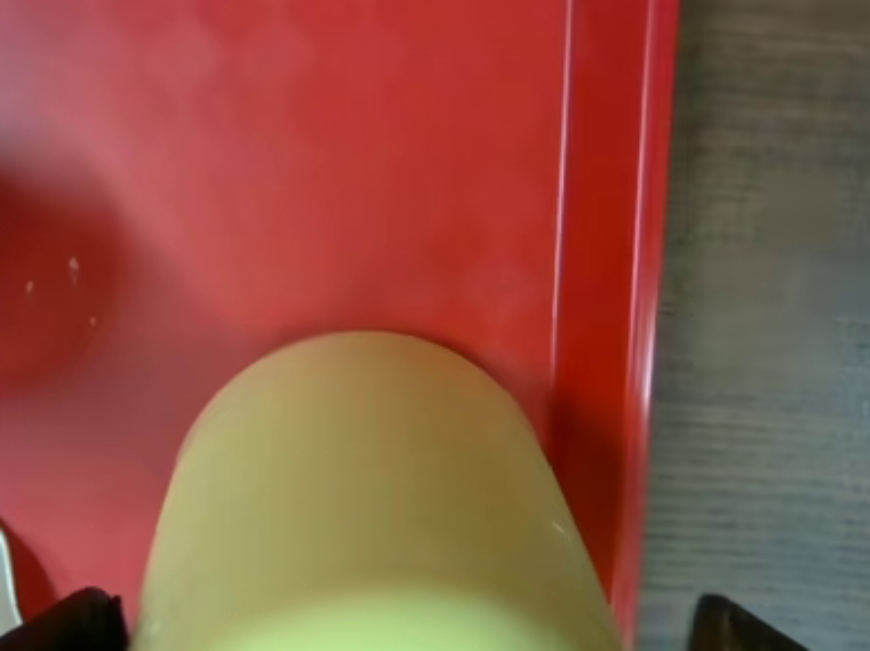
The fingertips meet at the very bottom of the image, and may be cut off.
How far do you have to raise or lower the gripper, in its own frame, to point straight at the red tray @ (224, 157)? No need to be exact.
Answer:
0.05 meters up
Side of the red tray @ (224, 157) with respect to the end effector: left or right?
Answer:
Left
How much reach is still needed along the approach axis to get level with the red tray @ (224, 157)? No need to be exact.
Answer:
0.08 meters
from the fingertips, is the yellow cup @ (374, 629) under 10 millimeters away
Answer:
No
